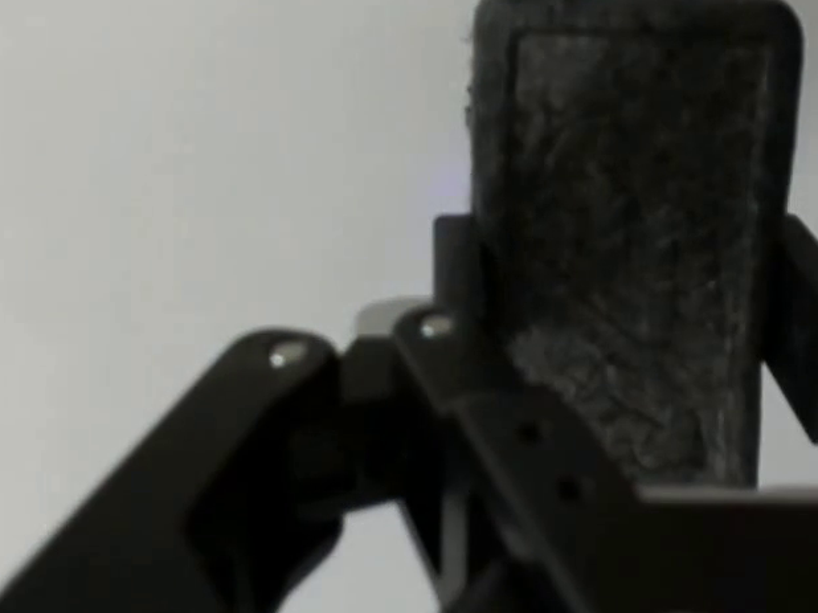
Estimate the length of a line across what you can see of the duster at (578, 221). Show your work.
True size ≈ 4.6 cm
Opposite edges: (472, 211), (769, 239)
Apparent size = √((769 − 472)² + (239 − 211)²) = 298 px
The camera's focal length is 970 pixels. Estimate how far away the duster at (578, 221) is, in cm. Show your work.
Depth = focal length × true size / apparent size = 970 × 4.6 / 298 = 15.0 cm
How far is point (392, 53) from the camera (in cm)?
31.7
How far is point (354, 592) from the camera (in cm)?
30.5
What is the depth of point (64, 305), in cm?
29.7
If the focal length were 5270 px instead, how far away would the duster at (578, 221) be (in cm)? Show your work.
Depth = focal length × true size / apparent size = 5270 × 4.6 / 298 = 81.3 cm
